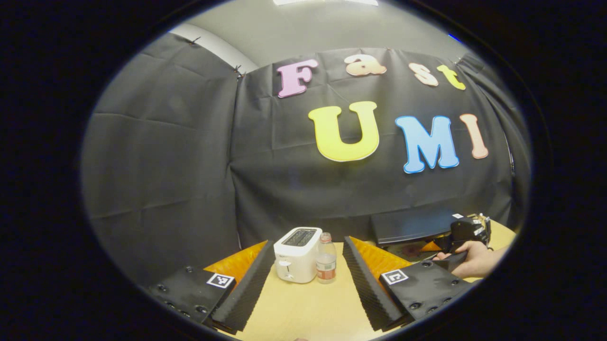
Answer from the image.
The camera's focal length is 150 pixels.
Operator: need distance the spot at <421, 188> to the spot at <283, 227>
Use cm. Roughly is fine.
Robot: 77 centimetres
Operator: How far does the camera sit from the spot at <214, 125> (cm)? Roughly is fine.
Robot: 75 centimetres
Operator: Between the spot at <323, 200> and the spot at <207, 157>, how far is it (cm)? Roughly is fine.
Robot: 66 centimetres
Operator: distance camera the spot at <340, 147>
Use cm. Roughly is fine.
Robot: 70 centimetres
Operator: 90 centimetres — is the spot at <421, 188> closer than that to the camera? Reply YES or NO.
Robot: YES
Operator: Tell me whether the spot at <400, 267> is closer to the camera than the spot at <283, 227>. Reply YES or NO.
Robot: YES
